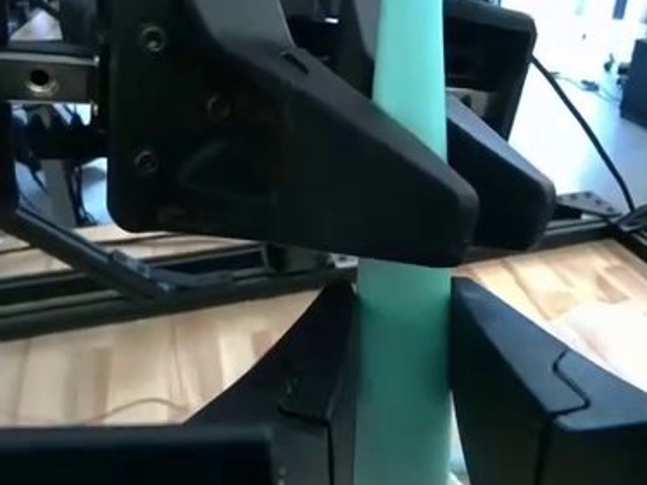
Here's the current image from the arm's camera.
- What distance separates point (209, 409) from the camera?
- About 2.5in.
- Camera distance of point (118, 366)?
- Looks like 18.9in.
- distance camera point (603, 384)
- Looks like 2.5in.
- How far off is point (345, 145) from whoever took this picture?
- I'd estimate 3.3in.
- Would you say point (399, 314) lies more than 2in from where the camera is? Return a boolean.
- true
- distance from camera to point (590, 346)?
- That's 18.8in.
- Camera distance of point (578, 207)?
- Depth: 25.4in.
